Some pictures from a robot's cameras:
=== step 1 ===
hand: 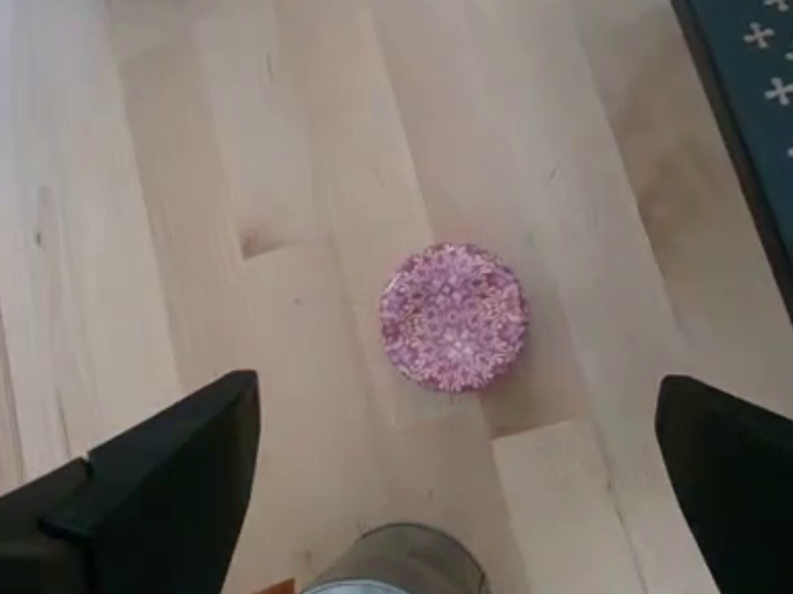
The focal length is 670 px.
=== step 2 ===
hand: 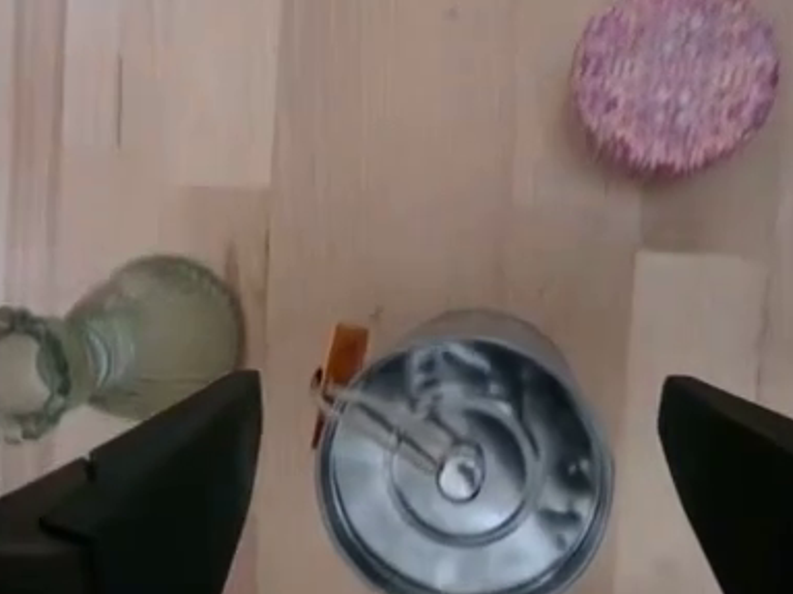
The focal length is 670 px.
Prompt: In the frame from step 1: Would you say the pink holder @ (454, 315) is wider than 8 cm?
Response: no

